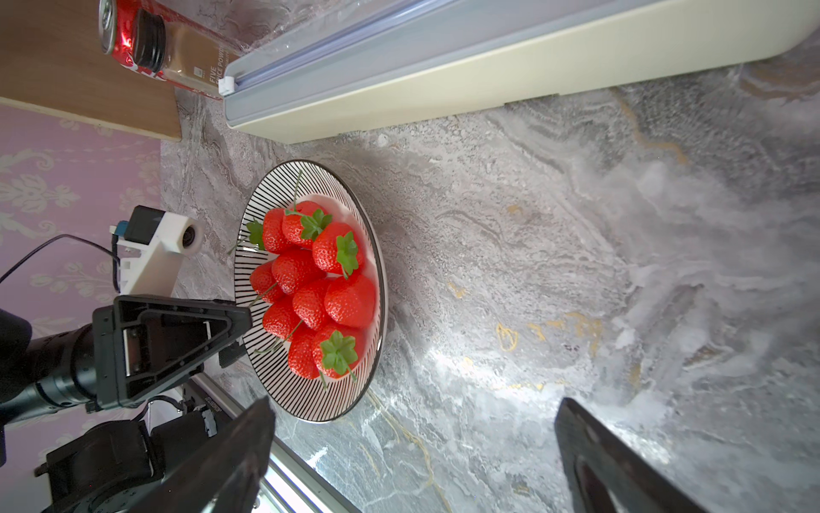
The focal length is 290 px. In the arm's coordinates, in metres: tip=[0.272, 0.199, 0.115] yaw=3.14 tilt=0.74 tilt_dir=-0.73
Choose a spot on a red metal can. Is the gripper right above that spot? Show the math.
Red metal can: pixel (118, 34)
Spot straight below the gripper: (506, 338)
Gap right in the image ≈ -0.311 m
Gap up in the image ≈ 0.231 m
Image right, in the arm's axes = (cos(yaw), sin(yaw)) = (cos(3.14), sin(3.14)) = (-1.000, 0.002)
Image up, in the arm's axes = (-sin(yaw), cos(yaw)) = (-0.002, -1.000)
Move = gap right × image right + gap up × image up = -0.311 × (-1.000, 0.002) + 0.231 × (-0.002, -1.000) = (0.311, -0.232) m
Goal = tip + move = (0.272, 0.199) + (0.311, -0.232) = (0.583, -0.033) m
Length of the move = √(0.311² + (-0.232)²) = 0.388 m
Lined up (within 0.02 m)? 0.388 ≥ 0.02, so no
